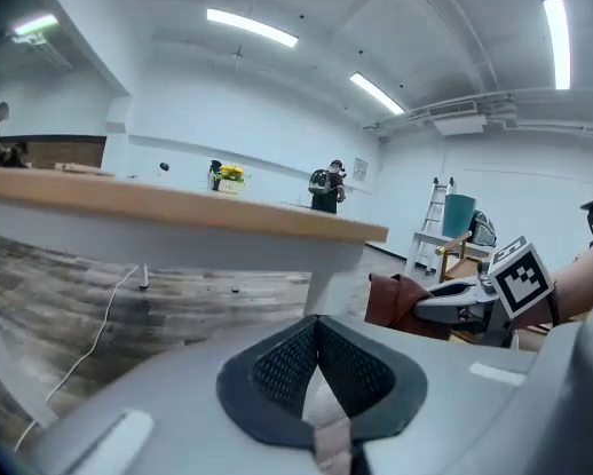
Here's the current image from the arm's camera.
the depth at the cloth located at [392, 298]? Tell me briefly.
23 centimetres from the camera.
Could you estimate how far the point at [223, 100] is from the camera? Tell me briefly.
Around 251 centimetres.
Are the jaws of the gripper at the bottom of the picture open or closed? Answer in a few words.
Closed, with the tips touching.
Give me the depth of the leg located at [325, 286]. Tell me briefly.
Roughly 24 centimetres from the viewpoint.
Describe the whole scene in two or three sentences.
The view is from a gripper held near the edge of a table with a wooden-coloured edge, in a large room with white walls, strip lights and a wood-look floor. On the right, a hand-held gripper with a black and white marker cube is by a brown piece of material. A person in dark clothes stands in the background, and a ladder leans near the wall.
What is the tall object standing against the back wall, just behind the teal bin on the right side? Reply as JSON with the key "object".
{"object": "ladder"}
Tell me how far it is between the cloth located at [392, 298] and the leg located at [325, 286]. Tell me briefly.
I'd say 11 centimetres.
